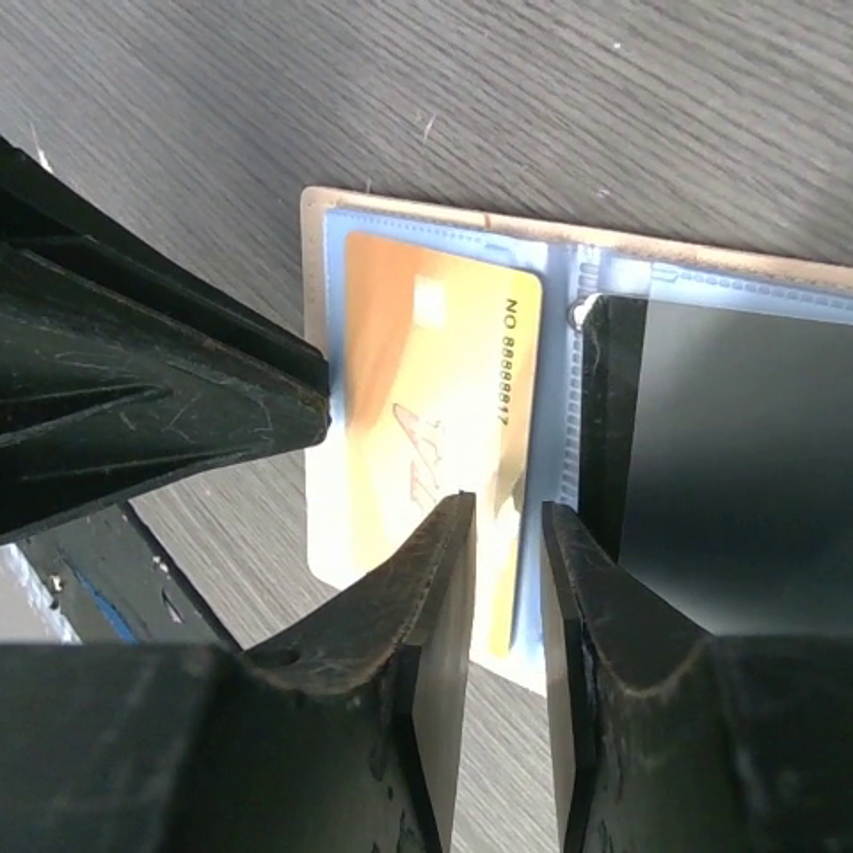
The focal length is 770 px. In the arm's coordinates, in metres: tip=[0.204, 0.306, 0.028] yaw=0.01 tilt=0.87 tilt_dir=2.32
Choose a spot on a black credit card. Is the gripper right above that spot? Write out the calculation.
Black credit card: at (754, 462)
Spot straight below the gripper: (524, 505)
Offset right in the picture ~ 0.046 m
Offset up in the picture ~ 0.019 m
Picture right, in the arm's axes = (cos(yaw), sin(yaw)) = (cos(0.01), sin(0.01)) = (1.000, 0.010)
Picture up, in the arm's axes = (-sin(yaw), cos(yaw)) = (-0.010, 1.000)
Move = offset right * picture right + offset up * picture up = 0.046 * (1.000, 0.010) + 0.019 * (-0.010, 1.000) = (0.046, 0.019) m
New position = tip + move = (0.204, 0.306) + (0.046, 0.019) = (0.250, 0.325) m
Length of the move = sqrt(0.046**2 + 0.019**2) = 0.050 m
Lined up (within 0.02 m)? 0.050 >= 0.02, so no
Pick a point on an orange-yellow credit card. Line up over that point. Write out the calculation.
Orange-yellow credit card: at (423, 382)
Spot straight below the gripper: (524, 505)
Offset right in the picture ~ -0.027 m
Offset up in the picture ~ 0.021 m
Picture right, in the arm's axes = (cos(yaw), sin(yaw)) = (cos(0.01), sin(0.01)) = (1.000, 0.010)
Picture up, in the arm's axes = (-sin(yaw), cos(yaw)) = (-0.010, 1.000)
Move = offset right * picture right + offset up * picture up = -0.027 * (1.000, 0.010) + 0.021 * (-0.010, 1.000) = (-0.027, 0.021) m
New position = tip + move = (0.204, 0.306) + (-0.027, 0.021) = (0.177, 0.327) m
Length of the move = sqrt((-0.027)**2 + 0.021**2) = 0.034 m
Lined up already (within 0.02 m)? 0.034 >= 0.02, so no
